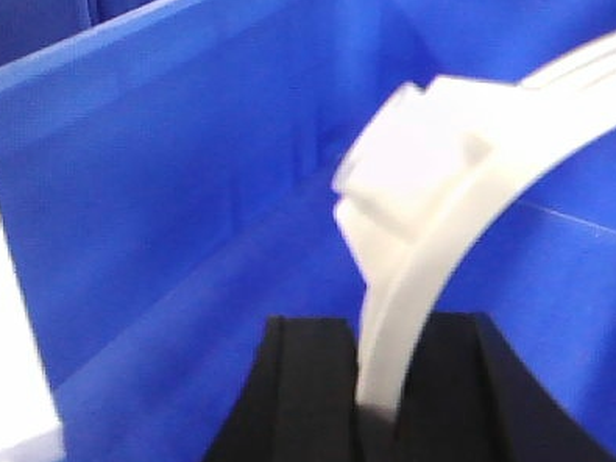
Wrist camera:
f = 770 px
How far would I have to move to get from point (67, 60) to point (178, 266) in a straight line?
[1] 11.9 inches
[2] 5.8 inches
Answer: 2
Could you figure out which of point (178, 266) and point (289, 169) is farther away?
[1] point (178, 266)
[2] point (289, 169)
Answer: 2
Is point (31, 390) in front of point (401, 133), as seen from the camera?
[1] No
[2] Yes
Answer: 1
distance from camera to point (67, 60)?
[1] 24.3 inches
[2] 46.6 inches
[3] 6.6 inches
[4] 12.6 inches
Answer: 4
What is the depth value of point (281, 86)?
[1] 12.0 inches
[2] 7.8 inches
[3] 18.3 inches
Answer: 3
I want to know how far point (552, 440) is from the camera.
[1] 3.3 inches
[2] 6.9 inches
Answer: 1
